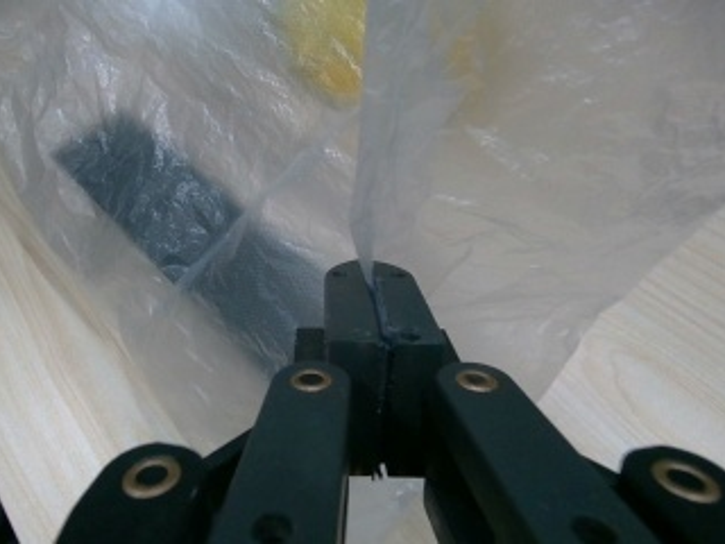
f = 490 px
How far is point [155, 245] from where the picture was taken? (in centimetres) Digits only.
27.0
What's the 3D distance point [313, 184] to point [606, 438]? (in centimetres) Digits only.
19.0
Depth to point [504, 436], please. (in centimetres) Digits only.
6.2
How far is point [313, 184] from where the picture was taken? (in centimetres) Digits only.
27.6
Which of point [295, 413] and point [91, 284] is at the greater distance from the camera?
point [91, 284]
